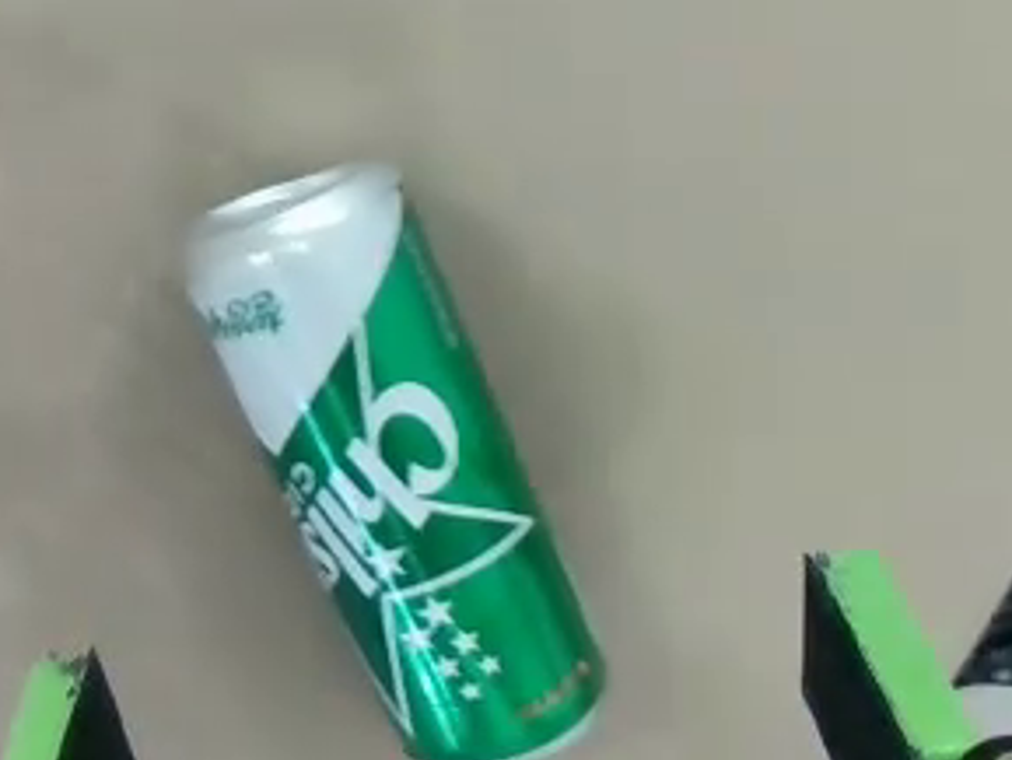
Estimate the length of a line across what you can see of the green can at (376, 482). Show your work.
True span ≈ 4.9 cm
Opposite edges: (294, 519), (505, 425)
Apparent span = √((505 - 294)² + (519 - 425)²) = 231 px
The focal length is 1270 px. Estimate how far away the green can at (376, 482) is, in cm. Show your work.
Depth = focal length × true span / apparent span = 1270 × 4.9 / 231 = 26.9 cm
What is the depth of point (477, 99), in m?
0.300
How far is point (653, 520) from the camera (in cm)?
31.7
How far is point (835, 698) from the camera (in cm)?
12.6
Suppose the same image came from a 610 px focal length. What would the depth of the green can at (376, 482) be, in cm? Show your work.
Depth = focal length × true span / apparent span = 610 × 4.9 / 231 = 12.9 cm
